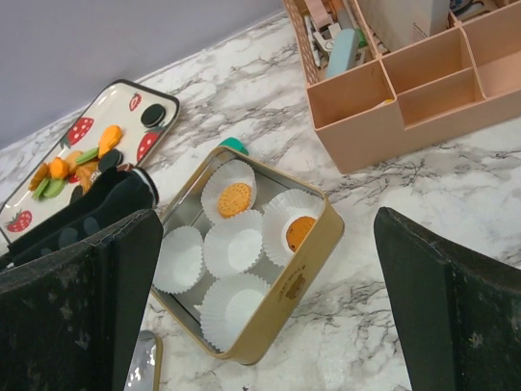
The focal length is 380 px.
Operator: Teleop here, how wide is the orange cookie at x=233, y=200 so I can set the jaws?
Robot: 47 mm wide.
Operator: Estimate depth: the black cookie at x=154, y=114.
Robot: Somewhere near 649 mm.
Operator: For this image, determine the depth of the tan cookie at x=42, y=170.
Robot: Roughly 671 mm from the viewpoint.
